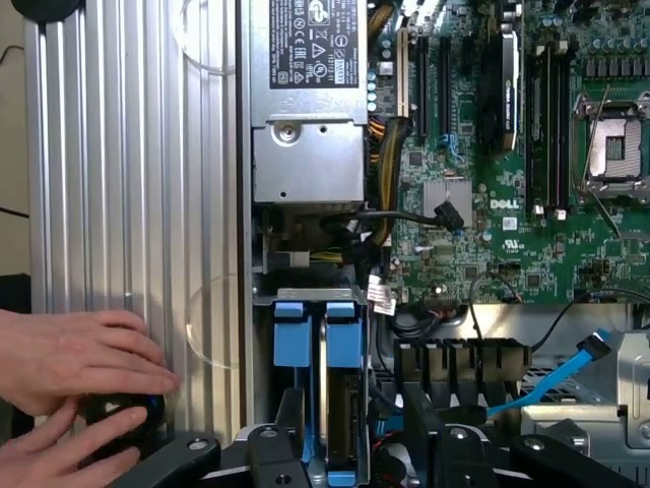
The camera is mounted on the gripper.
[INFO] the point at <231, 102> range from camera: 0.399 meters
[INFO] the power supply located at <310, 112> depth (from camera): 0.227 meters
[INFO] camera range to the motherboard located at <528, 224>: 0.373 meters
[INFO] the ribbed silver panel located at <132, 153> depth estimate: 0.405 meters
[INFO] real distance the power supply located at <310, 112> to the ribbed silver panel located at <132, 153>: 0.260 meters
[INFO] the disk located at <343, 391> to the motherboard located at <528, 224> dist: 0.247 meters
[INFO] depth of the point at <191, 29>: 0.396 meters
[INFO] nearest to cam (the disk located at <343, 391>|the point at <561, 290>): the disk located at <343, 391>
